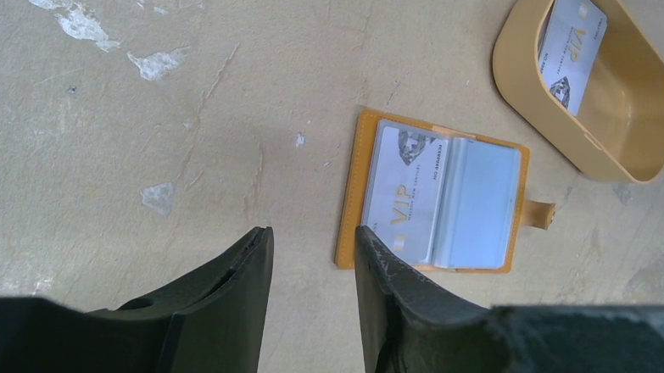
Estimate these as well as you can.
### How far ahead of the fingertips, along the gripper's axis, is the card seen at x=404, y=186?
It's 76 millimeters.

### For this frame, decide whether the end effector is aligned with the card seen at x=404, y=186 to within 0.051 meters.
no

